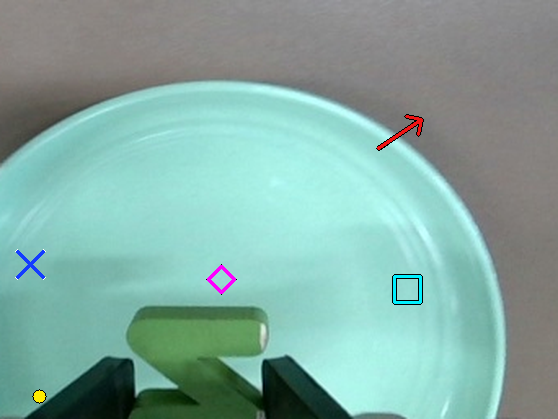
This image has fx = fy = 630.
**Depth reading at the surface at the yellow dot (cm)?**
23.2 cm

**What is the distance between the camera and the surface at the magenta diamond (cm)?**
22.9 cm

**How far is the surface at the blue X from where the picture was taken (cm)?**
21.7 cm

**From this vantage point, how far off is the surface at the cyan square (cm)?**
23.5 cm

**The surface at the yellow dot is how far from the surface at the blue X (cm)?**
5.1 cm

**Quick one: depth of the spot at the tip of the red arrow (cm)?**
22.7 cm

